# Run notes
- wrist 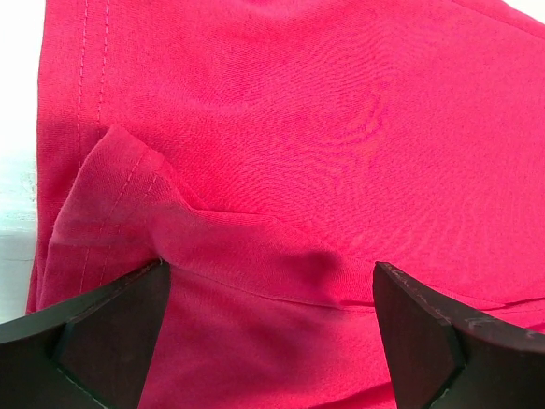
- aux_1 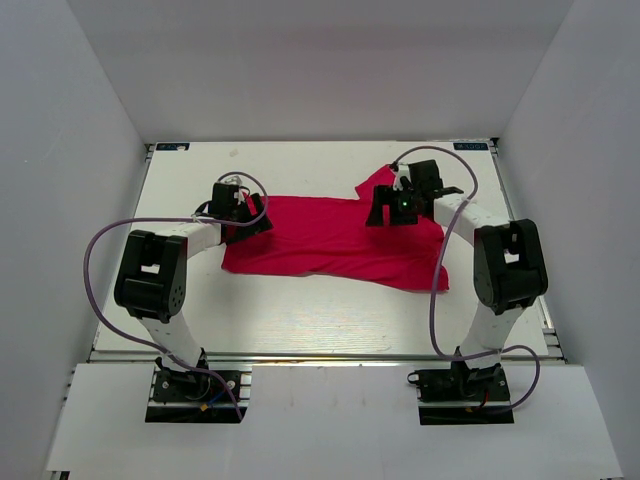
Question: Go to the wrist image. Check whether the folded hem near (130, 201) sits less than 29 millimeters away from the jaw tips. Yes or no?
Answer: no

